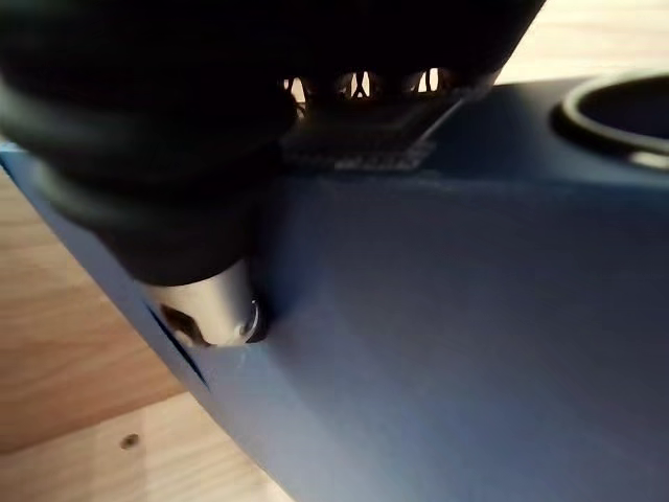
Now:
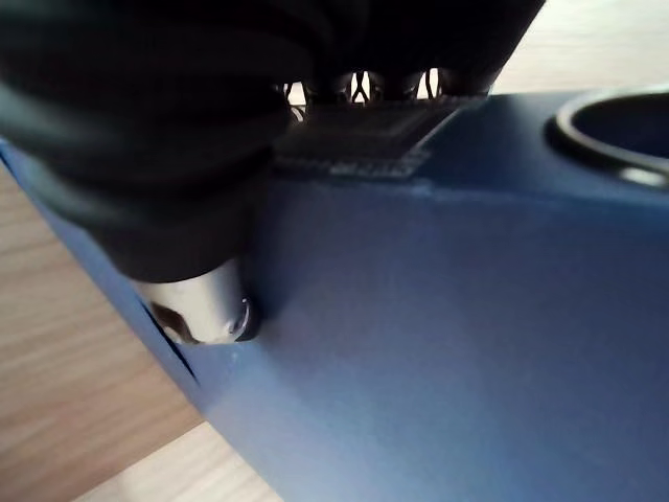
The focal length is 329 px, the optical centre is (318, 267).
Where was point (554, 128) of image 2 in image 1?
on the gripper
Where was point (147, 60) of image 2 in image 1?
on the gripper
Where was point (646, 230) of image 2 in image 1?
on the gripper
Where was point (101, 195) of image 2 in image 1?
on the gripper
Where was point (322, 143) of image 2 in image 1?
on the gripper
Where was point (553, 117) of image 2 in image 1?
on the gripper
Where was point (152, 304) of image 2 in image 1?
on the gripper
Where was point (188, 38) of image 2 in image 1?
on the gripper
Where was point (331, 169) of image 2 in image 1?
on the gripper
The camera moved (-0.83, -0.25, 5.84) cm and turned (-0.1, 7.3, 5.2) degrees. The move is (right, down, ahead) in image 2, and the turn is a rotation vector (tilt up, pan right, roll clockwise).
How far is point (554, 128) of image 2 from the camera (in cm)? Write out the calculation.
In image 1: it moves with the camera, so can't triangulate
Depth by eye ≈ 5.1 cm
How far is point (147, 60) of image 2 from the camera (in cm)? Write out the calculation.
In image 1: it moves with the camera, so can't triangulate
Depth by eye ≈ 4.3 cm
